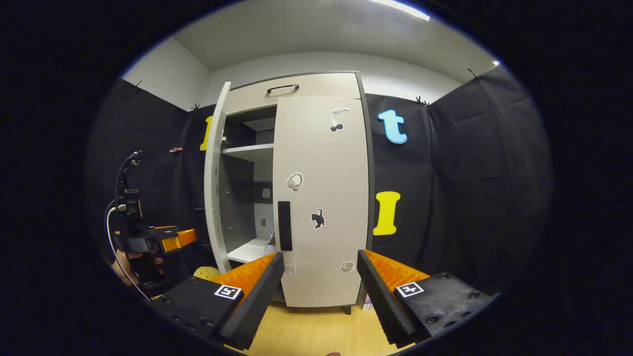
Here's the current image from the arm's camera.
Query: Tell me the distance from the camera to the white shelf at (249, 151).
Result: 0.516 m.
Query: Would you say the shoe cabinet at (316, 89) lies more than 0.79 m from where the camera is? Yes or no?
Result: no
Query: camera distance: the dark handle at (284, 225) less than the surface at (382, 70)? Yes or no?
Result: yes
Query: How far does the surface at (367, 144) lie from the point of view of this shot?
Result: I'd say 0.427 m.
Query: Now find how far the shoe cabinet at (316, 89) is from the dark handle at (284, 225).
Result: It comes to 0.504 m.
